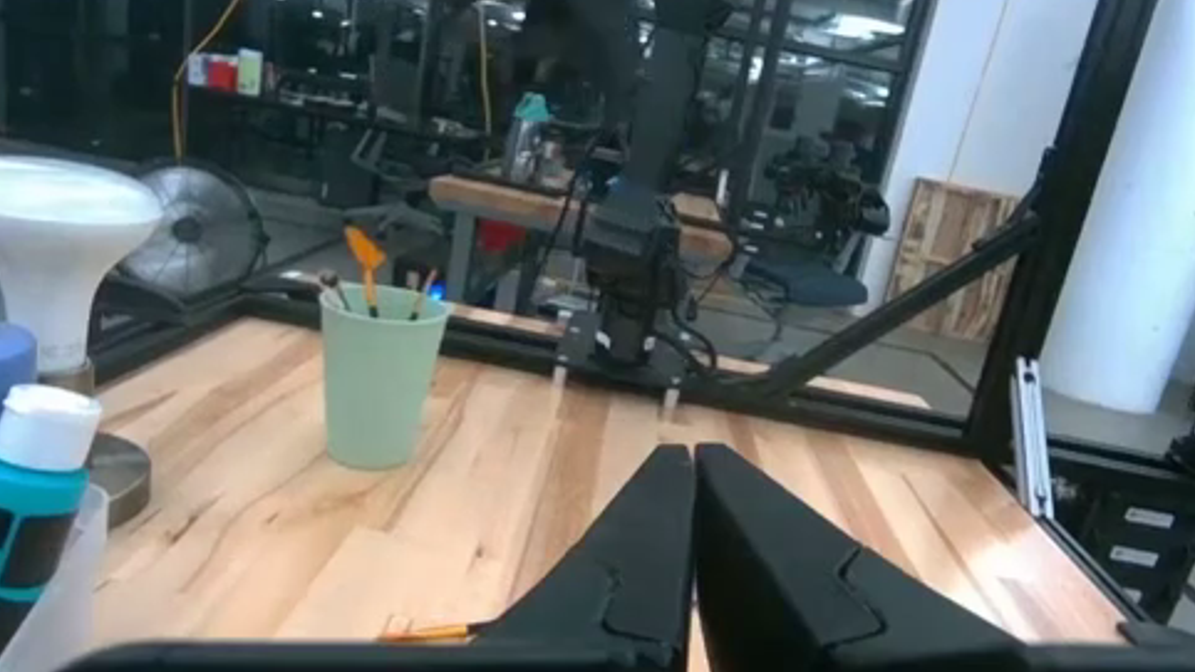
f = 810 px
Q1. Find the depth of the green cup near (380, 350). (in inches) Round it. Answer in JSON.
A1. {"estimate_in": 19}

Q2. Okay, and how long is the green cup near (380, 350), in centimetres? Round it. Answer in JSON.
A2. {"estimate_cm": 12}

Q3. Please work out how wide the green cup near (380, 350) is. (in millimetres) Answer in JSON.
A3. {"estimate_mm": 66}

